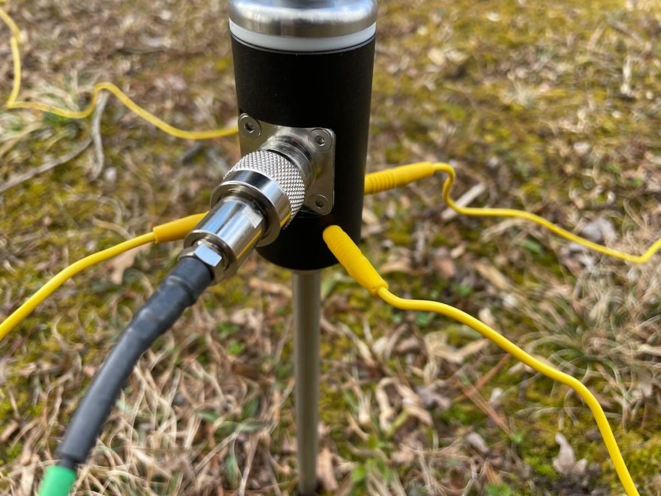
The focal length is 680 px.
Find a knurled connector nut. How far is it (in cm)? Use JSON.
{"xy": [266, 188], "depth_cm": 16.5}
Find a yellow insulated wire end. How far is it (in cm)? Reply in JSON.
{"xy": [354, 259], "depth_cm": 18.7}
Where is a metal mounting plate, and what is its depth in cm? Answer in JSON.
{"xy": [312, 148], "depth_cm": 18.0}
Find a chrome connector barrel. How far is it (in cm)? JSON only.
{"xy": [250, 209], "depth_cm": 16.4}
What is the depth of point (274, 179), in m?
0.167
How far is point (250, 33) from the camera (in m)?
0.167
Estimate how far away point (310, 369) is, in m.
0.247
